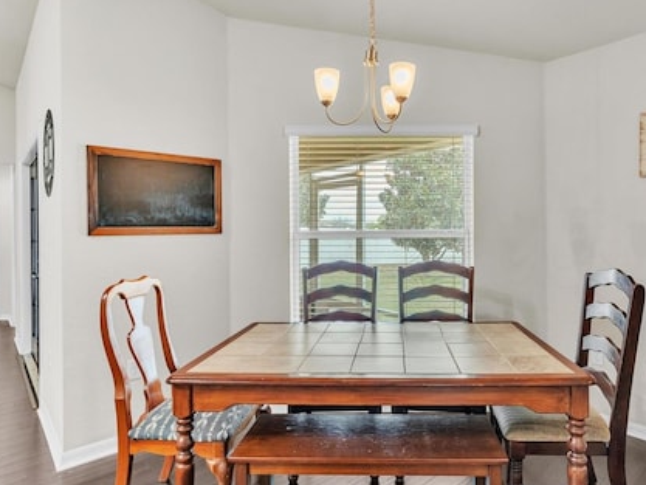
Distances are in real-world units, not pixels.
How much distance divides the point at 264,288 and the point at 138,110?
141cm

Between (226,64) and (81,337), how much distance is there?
78.0 inches

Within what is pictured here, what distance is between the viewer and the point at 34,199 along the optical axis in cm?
497

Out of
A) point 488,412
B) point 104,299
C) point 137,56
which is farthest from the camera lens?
point 137,56

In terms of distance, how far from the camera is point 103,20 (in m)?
2.95

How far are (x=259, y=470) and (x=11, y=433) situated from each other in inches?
90.6

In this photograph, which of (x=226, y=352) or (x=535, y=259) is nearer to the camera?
(x=226, y=352)

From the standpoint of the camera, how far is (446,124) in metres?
3.49

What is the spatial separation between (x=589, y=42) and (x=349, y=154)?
69.5 inches

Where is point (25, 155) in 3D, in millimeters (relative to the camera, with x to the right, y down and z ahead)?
(-2680, -796, 4922)

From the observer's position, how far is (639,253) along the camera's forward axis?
2.91 meters

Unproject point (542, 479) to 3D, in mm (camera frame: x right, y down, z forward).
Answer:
(1124, 1212, 2445)

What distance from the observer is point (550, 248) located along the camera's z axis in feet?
11.2

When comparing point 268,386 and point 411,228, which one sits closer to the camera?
point 268,386

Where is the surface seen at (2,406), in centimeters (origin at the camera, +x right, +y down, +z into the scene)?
(-226, 117, 390)

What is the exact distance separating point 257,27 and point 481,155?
1828 mm

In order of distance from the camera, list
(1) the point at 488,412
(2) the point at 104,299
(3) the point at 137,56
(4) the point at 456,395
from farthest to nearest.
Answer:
(3) the point at 137,56 > (1) the point at 488,412 > (2) the point at 104,299 > (4) the point at 456,395

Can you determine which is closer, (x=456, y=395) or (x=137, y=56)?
(x=456, y=395)

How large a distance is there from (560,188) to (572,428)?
2.13m

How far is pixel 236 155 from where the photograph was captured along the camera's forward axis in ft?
11.8

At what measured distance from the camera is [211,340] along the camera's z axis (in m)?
3.53

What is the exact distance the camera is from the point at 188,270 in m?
3.38

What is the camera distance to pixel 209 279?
351 centimetres
